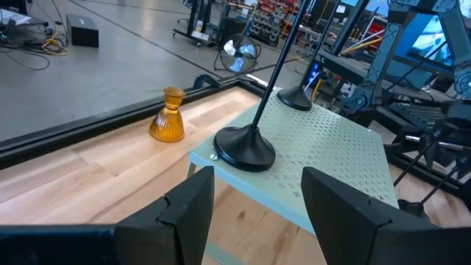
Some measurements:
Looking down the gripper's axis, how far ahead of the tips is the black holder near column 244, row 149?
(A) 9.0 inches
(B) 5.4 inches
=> B
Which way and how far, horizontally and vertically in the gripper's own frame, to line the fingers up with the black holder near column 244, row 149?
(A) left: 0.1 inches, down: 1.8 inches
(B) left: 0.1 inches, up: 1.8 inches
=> A
